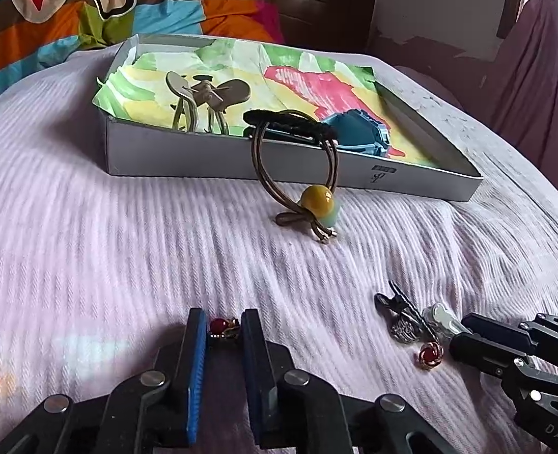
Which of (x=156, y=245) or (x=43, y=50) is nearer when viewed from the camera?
(x=156, y=245)

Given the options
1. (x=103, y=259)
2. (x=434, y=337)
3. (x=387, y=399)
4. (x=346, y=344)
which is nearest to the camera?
(x=387, y=399)

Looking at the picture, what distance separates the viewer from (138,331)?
0.308 ft

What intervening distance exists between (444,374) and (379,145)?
6.21 inches

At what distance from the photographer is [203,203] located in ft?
0.52

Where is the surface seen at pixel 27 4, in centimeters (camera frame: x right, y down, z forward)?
(-84.2, -84.0, 63.1)

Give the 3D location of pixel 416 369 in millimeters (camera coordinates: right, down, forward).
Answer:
(74, 71, 139)

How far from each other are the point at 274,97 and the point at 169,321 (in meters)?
0.28

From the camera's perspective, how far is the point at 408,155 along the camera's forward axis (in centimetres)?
32.3

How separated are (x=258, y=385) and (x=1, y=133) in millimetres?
190

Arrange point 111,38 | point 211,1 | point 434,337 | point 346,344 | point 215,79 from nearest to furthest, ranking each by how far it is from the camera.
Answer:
point 346,344 → point 434,337 → point 215,79 → point 111,38 → point 211,1

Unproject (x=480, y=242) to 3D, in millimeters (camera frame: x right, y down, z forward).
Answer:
(172, 10, 224)

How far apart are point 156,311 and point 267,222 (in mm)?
79

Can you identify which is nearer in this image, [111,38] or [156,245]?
[156,245]

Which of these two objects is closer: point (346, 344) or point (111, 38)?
point (346, 344)

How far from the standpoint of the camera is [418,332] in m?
0.16

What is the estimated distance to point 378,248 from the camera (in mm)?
186

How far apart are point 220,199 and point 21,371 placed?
0.13 metres

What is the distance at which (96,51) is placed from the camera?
84.5 cm

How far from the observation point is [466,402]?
128mm

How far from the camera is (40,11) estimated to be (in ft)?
2.20

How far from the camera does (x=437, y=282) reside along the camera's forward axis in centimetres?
18.7

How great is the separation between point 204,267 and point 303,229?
6.6 centimetres
